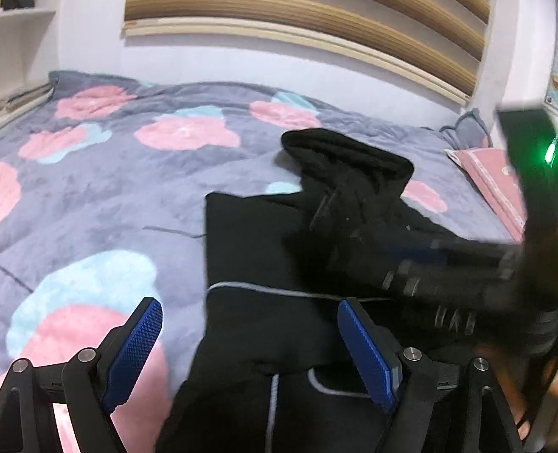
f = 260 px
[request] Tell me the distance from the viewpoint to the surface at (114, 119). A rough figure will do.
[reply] about 54 cm
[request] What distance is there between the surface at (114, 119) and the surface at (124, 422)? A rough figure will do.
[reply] about 67 cm
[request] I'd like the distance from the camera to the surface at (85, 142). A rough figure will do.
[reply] about 43 cm
